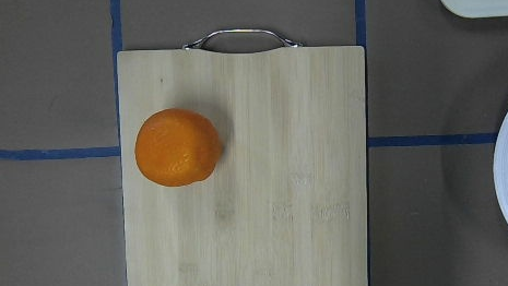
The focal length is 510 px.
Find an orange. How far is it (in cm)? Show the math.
Location: (178, 143)
Edges: (139, 129), (215, 166)
Size in the image = sqrt((215 - 139)^2 + (166 - 129)^2) = 85 px
Real size ≈ 7.4 cm
Depth = focal length * real size / size in the image = 510 * 7.4 / 85 = 44.4 cm
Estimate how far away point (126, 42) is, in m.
0.506
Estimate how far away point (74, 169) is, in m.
0.519
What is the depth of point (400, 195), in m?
0.513
